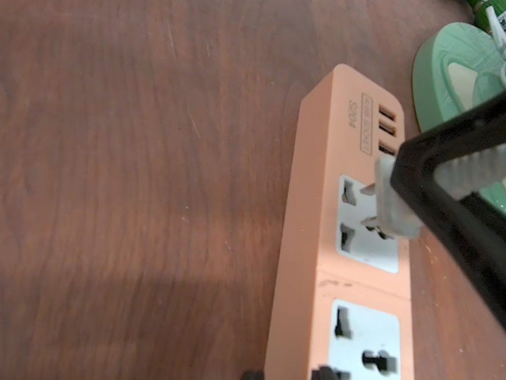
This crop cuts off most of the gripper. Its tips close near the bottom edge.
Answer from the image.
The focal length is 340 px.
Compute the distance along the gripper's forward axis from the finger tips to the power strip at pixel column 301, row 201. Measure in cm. 6.3
